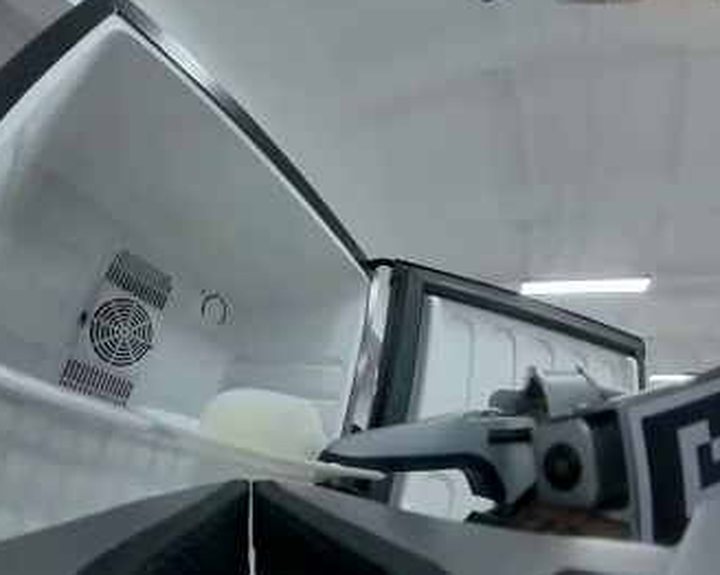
Prompt: The surface at (161, 525) or the surface at (459, 356): which one is farther away from the camera?
a) the surface at (459, 356)
b) the surface at (161, 525)
Response: a) the surface at (459, 356)

Prompt: checking depth order, the surface at (352, 275) or the surface at (124, 172) nearer the camera?
a) the surface at (124, 172)
b) the surface at (352, 275)
Response: a) the surface at (124, 172)

Prompt: Please tell me the depth of the surface at (159, 378) as seen from the camera.
a) 529 millimeters
b) 346 millimeters
Response: b) 346 millimeters

Prompt: Roughly how far is the surface at (99, 53) from the surface at (352, 275) in the actual scene?
a) 600 millimeters
b) 1080 millimeters
c) 1944 millimeters
d) 333 millimeters
Response: d) 333 millimeters

Prompt: the depth at the surface at (99, 53)?
a) 301 millimeters
b) 154 millimeters
Response: b) 154 millimeters

